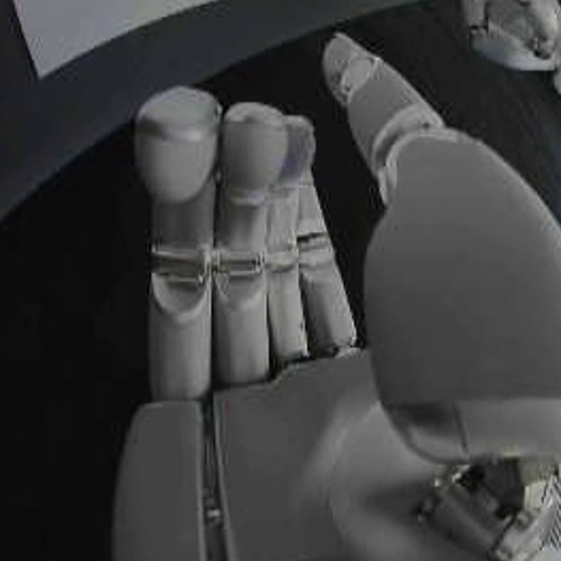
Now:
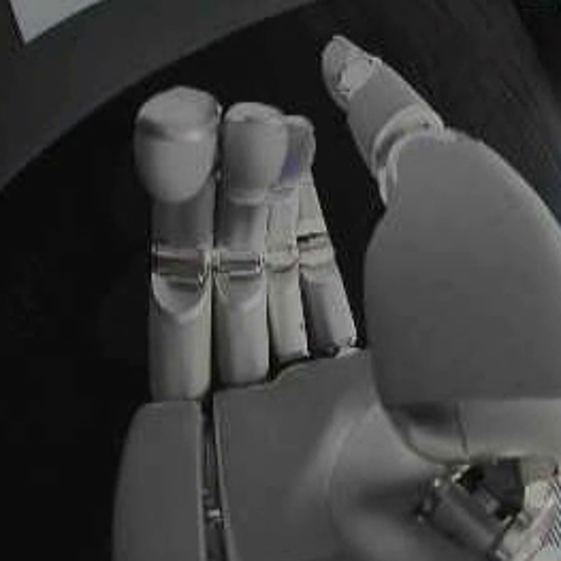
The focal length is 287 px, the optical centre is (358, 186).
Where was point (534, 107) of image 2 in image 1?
[534, 127]
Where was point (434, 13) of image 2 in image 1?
[434, 36]
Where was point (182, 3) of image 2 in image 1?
[189, 40]
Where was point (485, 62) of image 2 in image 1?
[485, 84]
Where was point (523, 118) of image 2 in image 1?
[523, 138]
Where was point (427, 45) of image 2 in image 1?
[427, 68]
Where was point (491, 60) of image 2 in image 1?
[491, 81]
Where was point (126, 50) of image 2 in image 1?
[135, 85]
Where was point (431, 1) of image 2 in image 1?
[432, 23]
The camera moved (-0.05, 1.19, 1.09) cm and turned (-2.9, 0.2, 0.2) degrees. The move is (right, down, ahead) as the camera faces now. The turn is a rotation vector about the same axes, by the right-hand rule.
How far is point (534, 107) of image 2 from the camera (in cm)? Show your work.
Same point in image 1: (534, 127)
Lens distortion: too large to triangulate
Depth ≈ 168.7 cm
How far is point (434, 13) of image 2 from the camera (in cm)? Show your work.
Same point in image 1: (434, 36)
Lens distortion: too large to triangulate
Depth ≈ 121.7 cm
